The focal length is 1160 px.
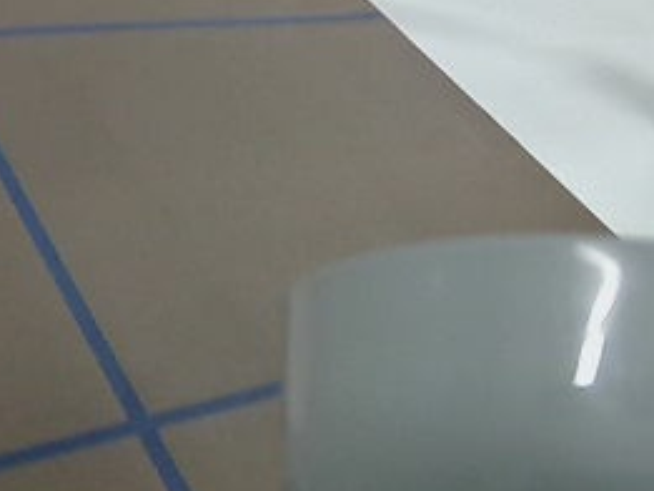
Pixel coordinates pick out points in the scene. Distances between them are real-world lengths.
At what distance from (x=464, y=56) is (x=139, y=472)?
31.23 inches

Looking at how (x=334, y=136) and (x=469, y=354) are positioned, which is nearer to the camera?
(x=469, y=354)

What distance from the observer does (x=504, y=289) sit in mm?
162

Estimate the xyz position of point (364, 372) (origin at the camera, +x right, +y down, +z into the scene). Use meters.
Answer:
(0.006, 0.019, 0.174)

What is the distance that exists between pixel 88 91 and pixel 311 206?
0.191m

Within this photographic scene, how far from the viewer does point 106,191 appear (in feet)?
2.523

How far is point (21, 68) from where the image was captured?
86.5cm

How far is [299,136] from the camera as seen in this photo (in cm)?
87.6

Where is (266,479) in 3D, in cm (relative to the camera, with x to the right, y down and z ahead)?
(-2.9, 11.8, 60.9)

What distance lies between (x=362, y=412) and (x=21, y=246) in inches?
22.39

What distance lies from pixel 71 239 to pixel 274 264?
0.123m

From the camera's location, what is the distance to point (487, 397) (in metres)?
0.160

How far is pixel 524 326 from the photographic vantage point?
162 millimetres

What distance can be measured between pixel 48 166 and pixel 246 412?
239mm

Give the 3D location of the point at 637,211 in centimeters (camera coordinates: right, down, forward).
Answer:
(30.0, -3.1, 109.8)

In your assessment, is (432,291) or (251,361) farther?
(251,361)

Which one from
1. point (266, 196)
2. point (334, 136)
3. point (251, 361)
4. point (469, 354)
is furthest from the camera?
point (334, 136)

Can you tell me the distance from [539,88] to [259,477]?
0.762 m

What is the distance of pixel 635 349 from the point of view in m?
0.155

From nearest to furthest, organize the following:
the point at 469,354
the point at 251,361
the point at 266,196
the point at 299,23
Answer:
the point at 469,354
the point at 251,361
the point at 266,196
the point at 299,23

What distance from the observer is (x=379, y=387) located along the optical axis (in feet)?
0.561

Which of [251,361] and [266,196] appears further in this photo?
[266,196]

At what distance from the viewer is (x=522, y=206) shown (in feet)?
2.836
